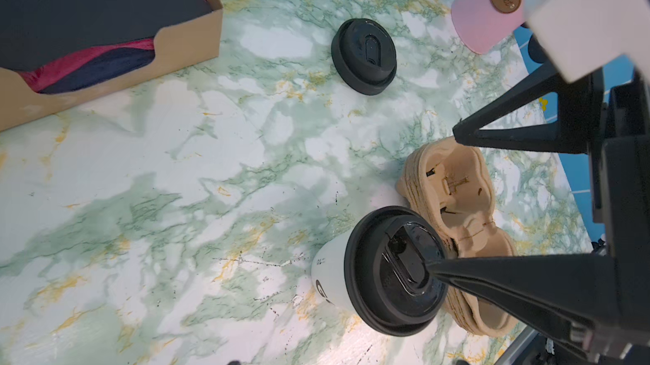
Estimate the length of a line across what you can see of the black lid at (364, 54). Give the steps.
Real size ≈ 8.4 cm
Opposite edges: (342, 77), (387, 32)
Size in pixels = √((387 − 342)² + (77 − 32)²) = 64 px
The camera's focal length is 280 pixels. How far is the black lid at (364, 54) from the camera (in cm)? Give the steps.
Distance = focal length × real size ÷ size in pixels = 280 × 8.4 ÷ 64 = 36.8 cm
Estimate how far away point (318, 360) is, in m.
0.276
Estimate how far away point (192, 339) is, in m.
0.230
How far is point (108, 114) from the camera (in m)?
0.228
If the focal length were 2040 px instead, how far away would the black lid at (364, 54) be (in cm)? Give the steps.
Distance = focal length × real size ÷ size in pixels = 2040 × 8.4 ÷ 64 = 267.8 cm
